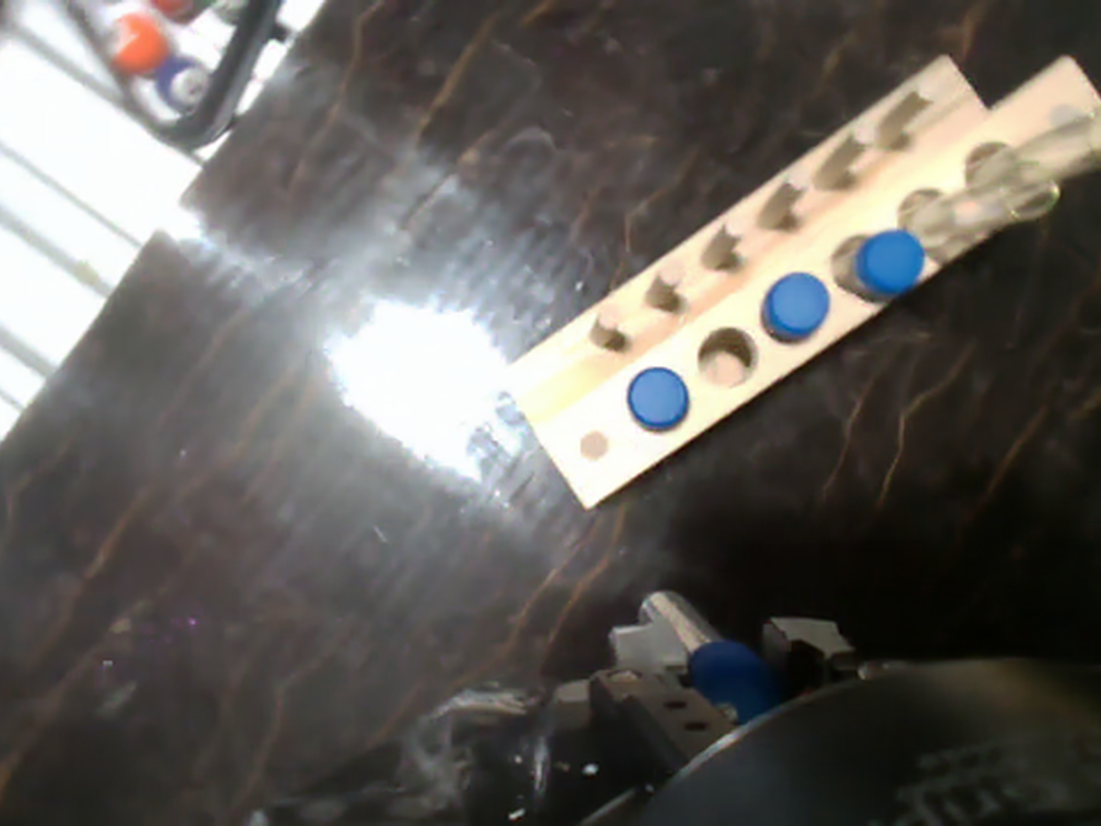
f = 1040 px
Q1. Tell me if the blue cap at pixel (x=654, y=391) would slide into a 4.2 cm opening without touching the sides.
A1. yes

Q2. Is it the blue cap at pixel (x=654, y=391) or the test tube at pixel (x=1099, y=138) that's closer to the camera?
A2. The test tube is closer.

